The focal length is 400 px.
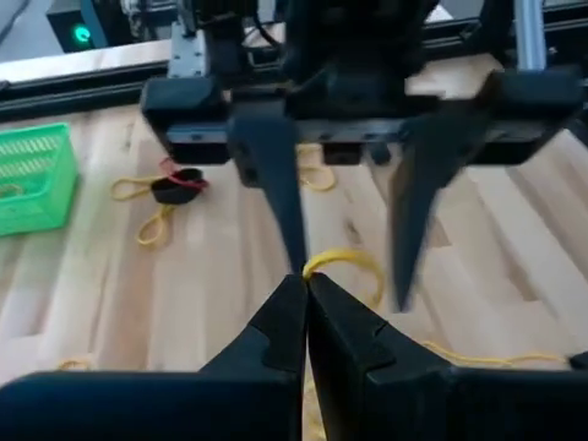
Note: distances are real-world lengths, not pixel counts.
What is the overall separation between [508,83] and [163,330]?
28.1 centimetres

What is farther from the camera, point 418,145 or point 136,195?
point 136,195

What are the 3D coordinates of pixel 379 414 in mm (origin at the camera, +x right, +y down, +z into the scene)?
(12, 27, 55)

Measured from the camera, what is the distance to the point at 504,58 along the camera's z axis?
54.8 centimetres

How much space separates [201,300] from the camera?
1.079 ft

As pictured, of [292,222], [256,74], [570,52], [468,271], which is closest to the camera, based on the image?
[292,222]

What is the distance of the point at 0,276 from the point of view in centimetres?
35.2

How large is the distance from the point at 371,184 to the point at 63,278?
308 mm

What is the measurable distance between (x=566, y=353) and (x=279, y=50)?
479mm

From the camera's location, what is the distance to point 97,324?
0.318 m

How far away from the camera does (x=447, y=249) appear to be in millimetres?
352

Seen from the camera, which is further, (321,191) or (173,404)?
(321,191)

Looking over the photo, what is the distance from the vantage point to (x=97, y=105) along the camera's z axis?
1.718ft

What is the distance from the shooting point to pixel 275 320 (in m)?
0.075

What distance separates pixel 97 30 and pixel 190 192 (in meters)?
1.385

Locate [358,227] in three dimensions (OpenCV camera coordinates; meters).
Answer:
(0.059, 0.006, 0.372)

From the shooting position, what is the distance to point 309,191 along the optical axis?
40.5cm
